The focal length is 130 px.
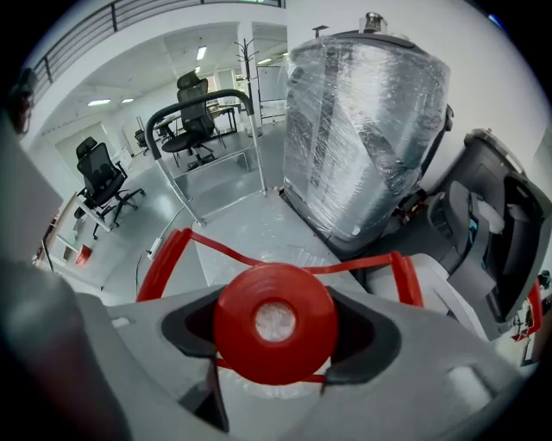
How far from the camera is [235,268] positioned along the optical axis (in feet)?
2.048

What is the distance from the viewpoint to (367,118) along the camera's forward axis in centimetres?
27.5

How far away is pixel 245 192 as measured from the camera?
3.863 ft

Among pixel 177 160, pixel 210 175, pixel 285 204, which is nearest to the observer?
pixel 210 175

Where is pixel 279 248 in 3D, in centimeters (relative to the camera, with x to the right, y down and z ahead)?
(2.1, 12.1, 67.0)

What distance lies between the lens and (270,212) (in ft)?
2.620

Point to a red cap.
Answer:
(274, 320)

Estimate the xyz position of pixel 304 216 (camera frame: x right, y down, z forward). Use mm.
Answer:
(171, -53, 777)

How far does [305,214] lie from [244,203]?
0.404 metres

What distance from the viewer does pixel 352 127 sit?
323mm

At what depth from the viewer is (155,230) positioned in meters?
1.037

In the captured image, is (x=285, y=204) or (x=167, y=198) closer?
(x=285, y=204)

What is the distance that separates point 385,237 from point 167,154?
344.6 centimetres

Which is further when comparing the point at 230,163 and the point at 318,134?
the point at 230,163

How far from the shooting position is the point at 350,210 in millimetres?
525

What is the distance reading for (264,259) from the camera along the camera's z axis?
2.108ft

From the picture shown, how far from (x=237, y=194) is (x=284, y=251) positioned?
785 mm

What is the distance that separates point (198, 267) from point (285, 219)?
2.250 feet
